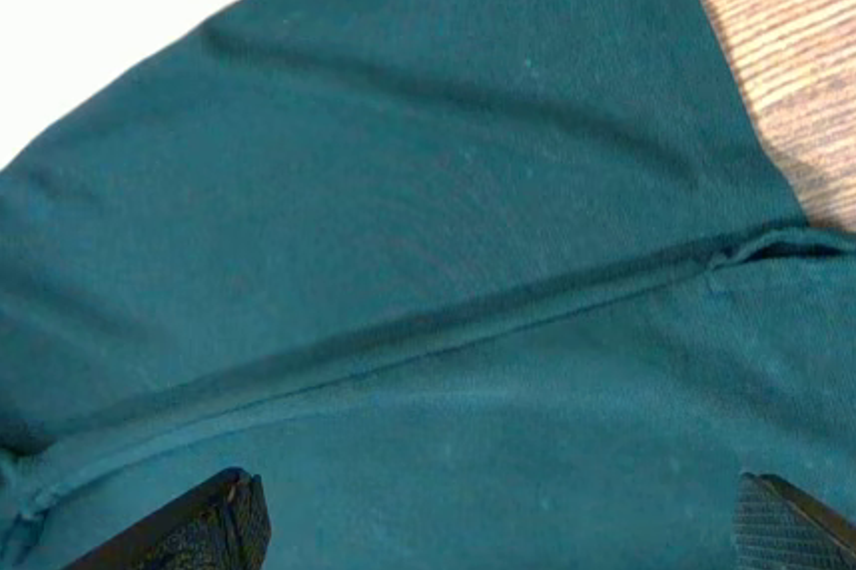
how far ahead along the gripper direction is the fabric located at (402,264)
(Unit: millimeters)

approximately 169mm

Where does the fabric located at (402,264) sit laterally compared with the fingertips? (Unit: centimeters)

4.1cm left

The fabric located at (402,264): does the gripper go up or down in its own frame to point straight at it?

down

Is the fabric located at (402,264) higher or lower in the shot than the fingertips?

higher

